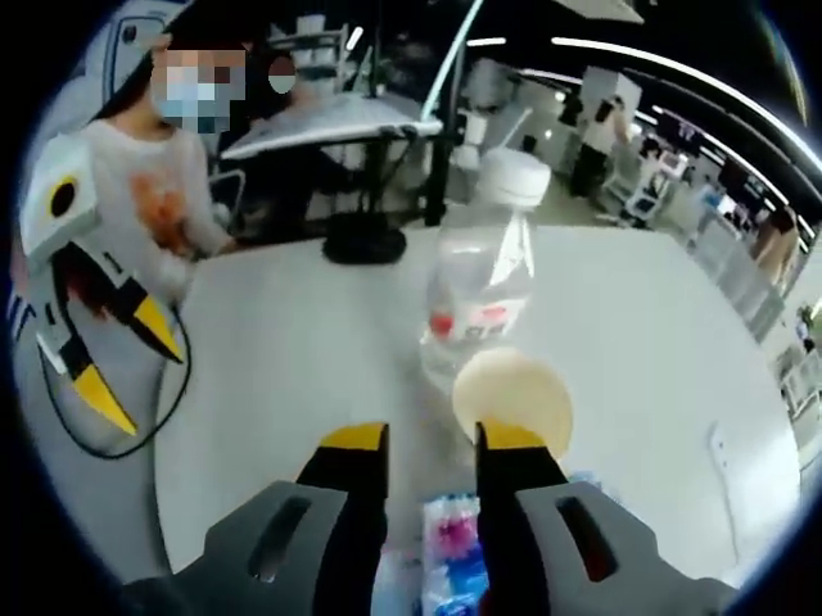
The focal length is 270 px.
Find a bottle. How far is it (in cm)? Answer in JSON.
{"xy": [480, 282], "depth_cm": 12.8}
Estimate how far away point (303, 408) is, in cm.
18.7
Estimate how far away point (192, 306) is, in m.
0.233
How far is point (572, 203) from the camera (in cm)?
253.9
